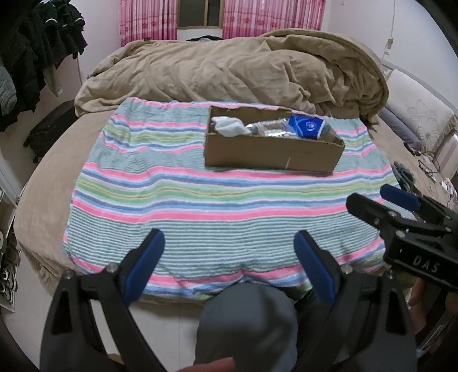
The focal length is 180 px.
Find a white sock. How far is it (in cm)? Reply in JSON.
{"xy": [230, 126], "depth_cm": 23.5}
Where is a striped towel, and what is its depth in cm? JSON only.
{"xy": [217, 200], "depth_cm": 25.3}
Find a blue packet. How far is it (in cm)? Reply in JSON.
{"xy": [306, 126], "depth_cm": 28.4}
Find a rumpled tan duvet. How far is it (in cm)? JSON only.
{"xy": [243, 74], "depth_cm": 44.8}
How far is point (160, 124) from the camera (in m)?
0.391
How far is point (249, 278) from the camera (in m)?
0.203
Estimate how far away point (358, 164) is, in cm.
34.0
